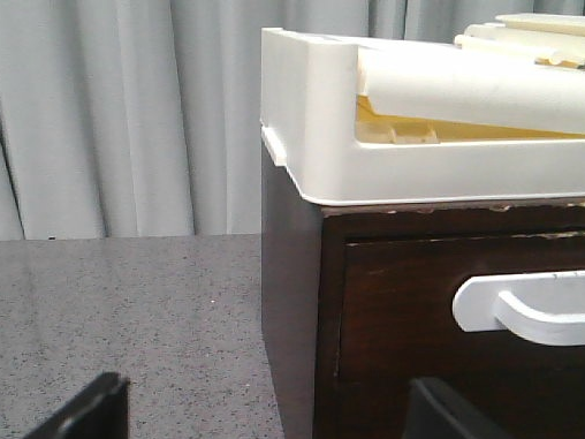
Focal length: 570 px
How far does the hand have to reach forward to get level with the white handle?
Answer:
0.156 metres
Does the white handle lie left or right of the jaws?
Answer:
right
